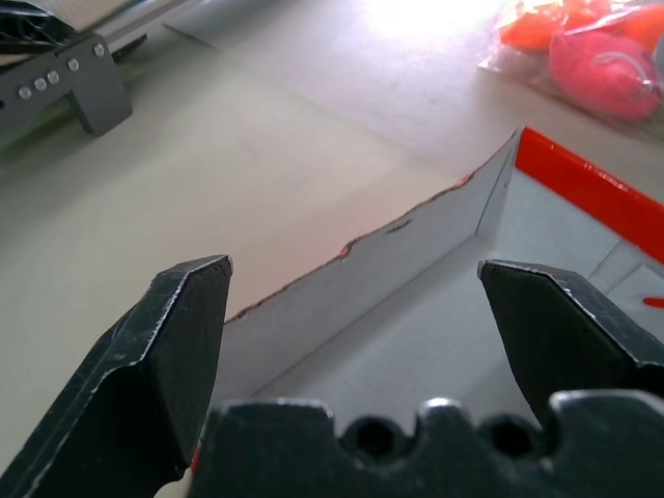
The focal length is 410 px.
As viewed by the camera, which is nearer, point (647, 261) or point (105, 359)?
point (105, 359)

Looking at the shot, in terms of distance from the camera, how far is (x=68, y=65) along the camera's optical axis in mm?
259

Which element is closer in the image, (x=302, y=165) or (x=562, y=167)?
(x=562, y=167)

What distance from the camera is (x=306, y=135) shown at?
30.3 cm

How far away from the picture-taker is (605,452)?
4.5 centimetres

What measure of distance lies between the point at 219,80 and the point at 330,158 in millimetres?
137

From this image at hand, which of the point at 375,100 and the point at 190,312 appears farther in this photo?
the point at 375,100

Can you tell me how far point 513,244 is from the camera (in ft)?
0.728

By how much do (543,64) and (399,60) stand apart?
0.118 meters

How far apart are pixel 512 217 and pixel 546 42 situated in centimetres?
19.1

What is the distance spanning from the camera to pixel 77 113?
0.283 meters

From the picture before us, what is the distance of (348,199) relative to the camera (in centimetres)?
26.1

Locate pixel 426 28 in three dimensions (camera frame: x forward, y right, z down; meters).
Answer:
(0.410, 0.100, -0.221)

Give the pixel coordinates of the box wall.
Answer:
[416, 250]

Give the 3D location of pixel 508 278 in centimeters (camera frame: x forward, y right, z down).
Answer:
(8.9, 3.9, 0.7)

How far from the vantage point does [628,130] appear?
30.1cm

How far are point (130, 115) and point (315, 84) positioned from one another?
0.492 feet

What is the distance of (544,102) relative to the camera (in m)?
0.327
